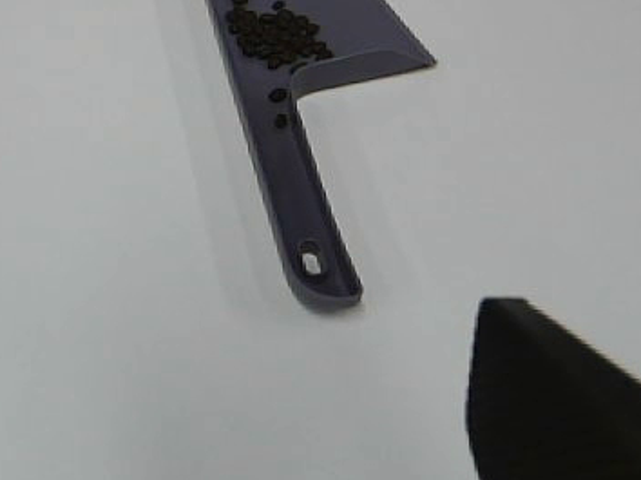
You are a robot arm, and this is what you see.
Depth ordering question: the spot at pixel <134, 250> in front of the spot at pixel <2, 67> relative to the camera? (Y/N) Y
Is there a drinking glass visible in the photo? No, there is not.
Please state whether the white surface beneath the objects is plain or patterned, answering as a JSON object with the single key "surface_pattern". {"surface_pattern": "plain"}
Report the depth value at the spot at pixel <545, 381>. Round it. 0.10m
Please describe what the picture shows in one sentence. A dark dustpan holding a cluster of small, dark, bean-like pieces lies on a white surface, with a black shape intruding at the lower right corner.
